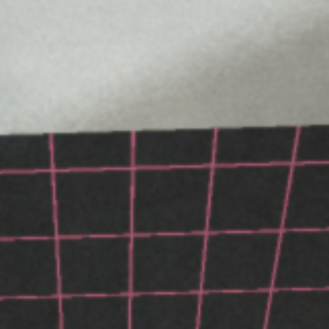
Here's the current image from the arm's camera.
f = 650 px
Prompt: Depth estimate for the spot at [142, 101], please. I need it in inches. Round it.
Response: In this image, the depth of the spot at [142, 101] is roughly 5 in.

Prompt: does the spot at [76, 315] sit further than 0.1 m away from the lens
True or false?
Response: True

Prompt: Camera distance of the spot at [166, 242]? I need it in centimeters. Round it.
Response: The depth of the spot at [166, 242] is 15 cm.

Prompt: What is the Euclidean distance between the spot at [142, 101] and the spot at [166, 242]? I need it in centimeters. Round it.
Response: The spot at [142, 101] and the spot at [166, 242] are 3 cm apart.

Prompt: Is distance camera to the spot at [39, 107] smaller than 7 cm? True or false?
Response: False

